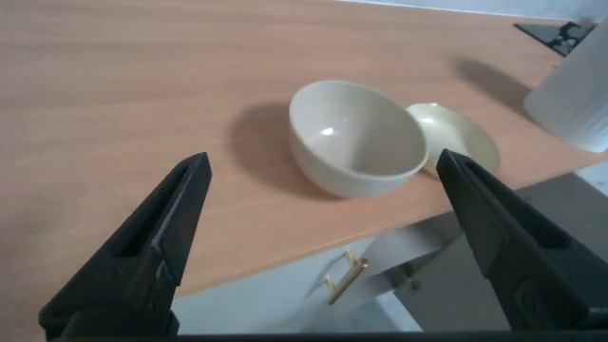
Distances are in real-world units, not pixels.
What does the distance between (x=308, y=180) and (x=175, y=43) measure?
26.5cm

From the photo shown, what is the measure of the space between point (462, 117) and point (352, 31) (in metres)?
0.274

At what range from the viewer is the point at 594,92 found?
52.1 cm

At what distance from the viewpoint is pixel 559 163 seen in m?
0.526

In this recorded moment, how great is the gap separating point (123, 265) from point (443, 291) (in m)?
0.958

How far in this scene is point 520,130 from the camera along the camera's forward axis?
0.554 meters

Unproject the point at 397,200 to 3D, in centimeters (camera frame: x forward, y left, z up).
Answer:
(35.2, -10.8, -2.9)

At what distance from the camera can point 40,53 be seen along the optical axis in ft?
1.075

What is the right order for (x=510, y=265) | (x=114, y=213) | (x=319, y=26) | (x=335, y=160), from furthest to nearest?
(x=319, y=26) → (x=335, y=160) → (x=114, y=213) → (x=510, y=265)

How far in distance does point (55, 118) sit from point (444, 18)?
0.925 metres

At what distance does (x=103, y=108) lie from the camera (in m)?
0.307

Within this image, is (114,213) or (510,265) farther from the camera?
(114,213)

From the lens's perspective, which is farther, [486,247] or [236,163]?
[236,163]

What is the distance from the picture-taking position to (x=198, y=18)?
18.35 inches

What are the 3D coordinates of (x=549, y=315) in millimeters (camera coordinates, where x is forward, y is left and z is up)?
(70, -56, -32)

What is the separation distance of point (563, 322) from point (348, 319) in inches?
42.89

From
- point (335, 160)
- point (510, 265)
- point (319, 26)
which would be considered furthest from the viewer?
point (319, 26)

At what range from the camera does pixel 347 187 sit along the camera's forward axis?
280 mm

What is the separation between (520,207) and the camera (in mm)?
89

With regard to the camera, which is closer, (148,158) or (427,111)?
(148,158)

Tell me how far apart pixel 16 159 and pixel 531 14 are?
147.8 centimetres

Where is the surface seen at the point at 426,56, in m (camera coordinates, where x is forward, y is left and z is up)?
(0.634, -0.255, 0.246)

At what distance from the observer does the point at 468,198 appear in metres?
0.103
